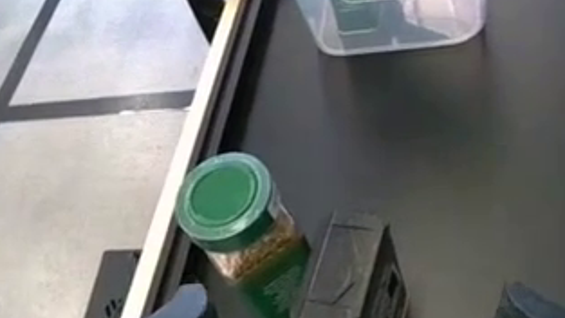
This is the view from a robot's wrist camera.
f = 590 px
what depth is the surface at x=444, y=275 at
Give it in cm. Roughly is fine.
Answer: 32
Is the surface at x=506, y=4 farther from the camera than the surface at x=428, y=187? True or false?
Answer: True
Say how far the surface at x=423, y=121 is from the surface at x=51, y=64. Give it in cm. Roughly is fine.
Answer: 187
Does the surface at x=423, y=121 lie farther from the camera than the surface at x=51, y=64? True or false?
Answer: False
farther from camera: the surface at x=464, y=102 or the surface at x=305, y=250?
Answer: surface at x=464, y=102
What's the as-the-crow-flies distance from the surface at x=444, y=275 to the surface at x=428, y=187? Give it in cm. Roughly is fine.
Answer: 6
